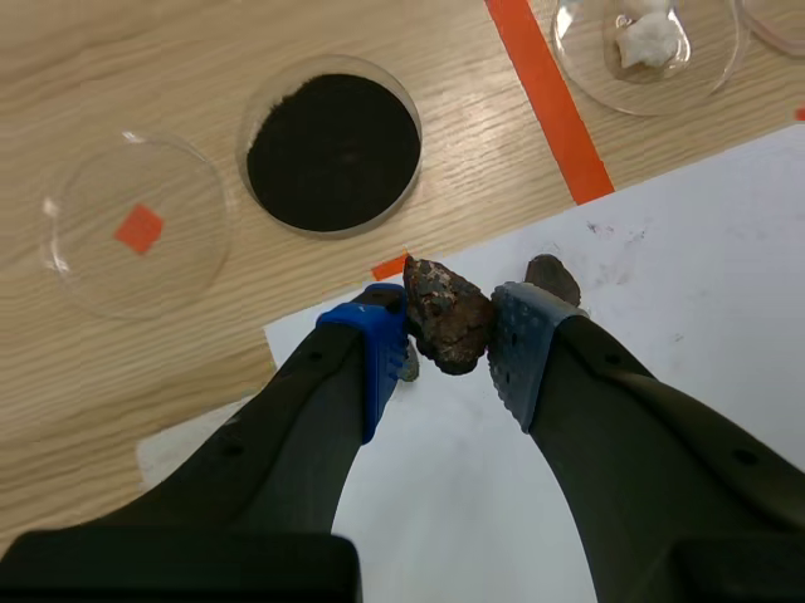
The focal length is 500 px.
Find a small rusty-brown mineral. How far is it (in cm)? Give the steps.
Position in the image: (450, 317)
Edges: (407, 295), (486, 345)
Size in pixels = √((486 − 407)² + (345 − 295)²) = 93 px
Physical size ≈ 2.7 cm
Distance from the camera = focal length × physical size / size in pixels = 500 × 2.7 / 93 = 14.5 cm
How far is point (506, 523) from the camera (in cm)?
21.4
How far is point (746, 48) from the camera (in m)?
0.243
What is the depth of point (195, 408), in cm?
22.6
